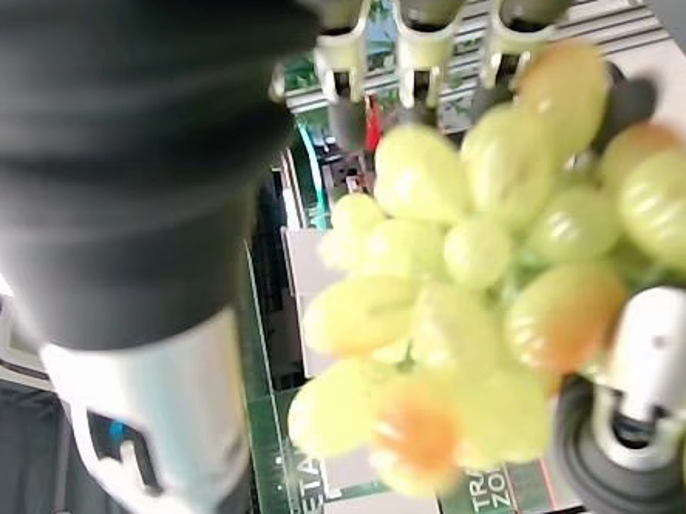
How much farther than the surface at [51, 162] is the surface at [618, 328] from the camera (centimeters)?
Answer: 6 cm.
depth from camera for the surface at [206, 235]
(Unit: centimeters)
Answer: 8 cm.
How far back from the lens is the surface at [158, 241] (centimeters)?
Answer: 8 cm.
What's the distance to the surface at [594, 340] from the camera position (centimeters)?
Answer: 12 cm.
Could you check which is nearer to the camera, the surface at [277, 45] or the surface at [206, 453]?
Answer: The surface at [277, 45].
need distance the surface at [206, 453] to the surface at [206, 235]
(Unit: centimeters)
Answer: 7 cm.
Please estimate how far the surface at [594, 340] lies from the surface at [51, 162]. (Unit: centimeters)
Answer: 12 cm.
